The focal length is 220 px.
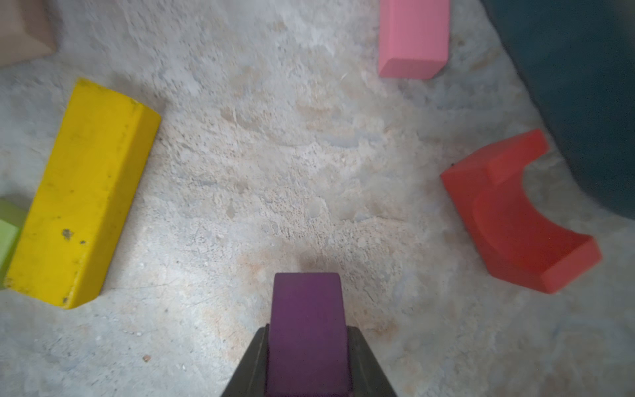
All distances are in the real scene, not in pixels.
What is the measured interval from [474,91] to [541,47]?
28mm

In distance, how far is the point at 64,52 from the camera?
109 mm

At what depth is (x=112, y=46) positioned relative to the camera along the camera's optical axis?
11.1cm

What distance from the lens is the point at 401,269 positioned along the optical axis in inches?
4.73

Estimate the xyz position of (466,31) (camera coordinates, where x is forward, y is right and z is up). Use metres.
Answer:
(0.122, 0.087, 0.090)

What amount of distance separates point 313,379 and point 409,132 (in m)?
0.11

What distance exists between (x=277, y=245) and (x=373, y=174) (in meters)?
0.06

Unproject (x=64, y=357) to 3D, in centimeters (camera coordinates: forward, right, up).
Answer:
(11.0, -12.1, -6.9)

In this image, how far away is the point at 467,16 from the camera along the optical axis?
0.401 feet

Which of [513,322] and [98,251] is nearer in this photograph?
[98,251]

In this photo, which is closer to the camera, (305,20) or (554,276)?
(554,276)

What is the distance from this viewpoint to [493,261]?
114mm

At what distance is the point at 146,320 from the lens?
0.368ft

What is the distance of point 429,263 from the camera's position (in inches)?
4.76

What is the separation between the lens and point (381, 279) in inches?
4.70

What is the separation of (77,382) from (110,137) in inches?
4.52

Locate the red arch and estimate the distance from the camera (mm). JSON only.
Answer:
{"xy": [515, 220], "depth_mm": 108}
